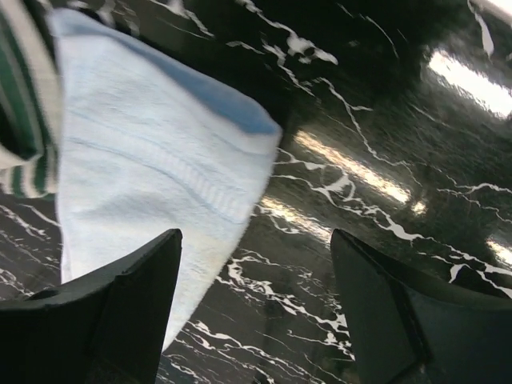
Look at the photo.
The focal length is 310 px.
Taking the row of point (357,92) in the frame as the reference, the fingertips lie below it.
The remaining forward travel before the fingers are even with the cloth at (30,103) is 115 mm.
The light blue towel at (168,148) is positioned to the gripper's left.
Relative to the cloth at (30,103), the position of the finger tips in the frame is lower.
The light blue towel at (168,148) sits 230 mm from the camera.
